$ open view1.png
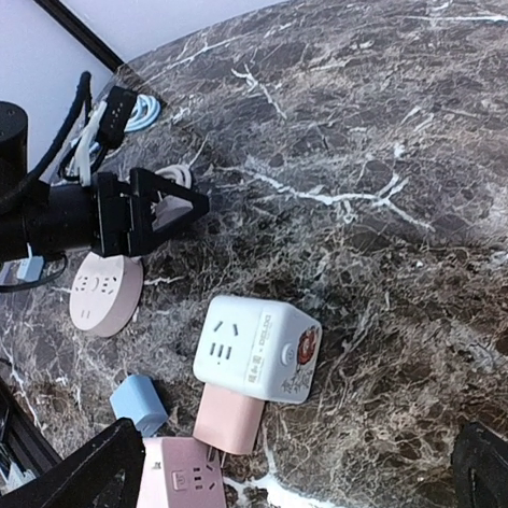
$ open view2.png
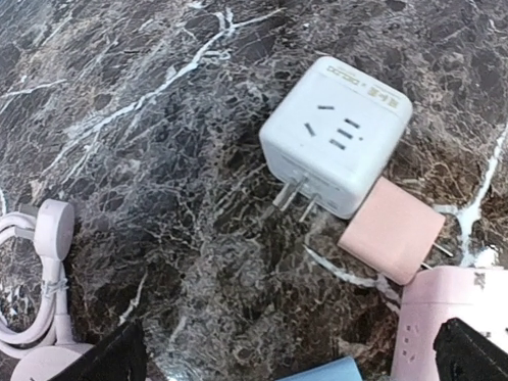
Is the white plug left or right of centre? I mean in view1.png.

left

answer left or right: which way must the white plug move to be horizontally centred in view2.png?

left

